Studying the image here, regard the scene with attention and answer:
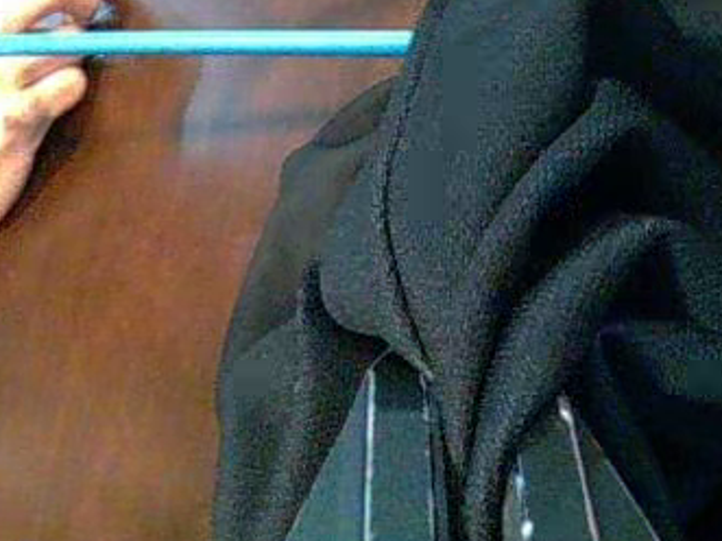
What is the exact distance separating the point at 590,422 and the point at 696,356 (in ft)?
0.066

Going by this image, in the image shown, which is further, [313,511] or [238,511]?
[238,511]

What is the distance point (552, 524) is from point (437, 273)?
0.027 m

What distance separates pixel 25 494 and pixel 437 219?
31.1cm

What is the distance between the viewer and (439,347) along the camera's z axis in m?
0.080

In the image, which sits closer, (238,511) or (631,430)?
(631,430)

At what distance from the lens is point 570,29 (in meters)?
0.101

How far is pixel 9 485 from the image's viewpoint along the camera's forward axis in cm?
35.9

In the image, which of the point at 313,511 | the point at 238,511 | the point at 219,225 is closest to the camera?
the point at 313,511

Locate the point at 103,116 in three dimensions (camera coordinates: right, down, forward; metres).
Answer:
(-0.112, -0.067, 0.390)

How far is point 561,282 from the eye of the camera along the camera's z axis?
3.20 inches

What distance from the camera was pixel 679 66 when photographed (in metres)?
0.124

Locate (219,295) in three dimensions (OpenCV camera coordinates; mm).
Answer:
(-50, 9, 318)

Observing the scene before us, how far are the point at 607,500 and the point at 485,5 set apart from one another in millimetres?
64

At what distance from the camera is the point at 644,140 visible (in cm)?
9.9

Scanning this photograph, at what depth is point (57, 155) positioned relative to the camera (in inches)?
15.84

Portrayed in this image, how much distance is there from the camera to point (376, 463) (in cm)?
7.2

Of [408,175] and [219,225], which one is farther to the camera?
[219,225]

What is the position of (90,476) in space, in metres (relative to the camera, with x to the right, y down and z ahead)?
(-0.099, 0.076, 0.332)

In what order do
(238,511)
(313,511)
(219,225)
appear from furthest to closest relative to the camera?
1. (219,225)
2. (238,511)
3. (313,511)

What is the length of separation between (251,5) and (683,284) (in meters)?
0.293

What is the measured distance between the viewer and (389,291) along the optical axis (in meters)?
0.086

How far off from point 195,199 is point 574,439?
0.916 feet
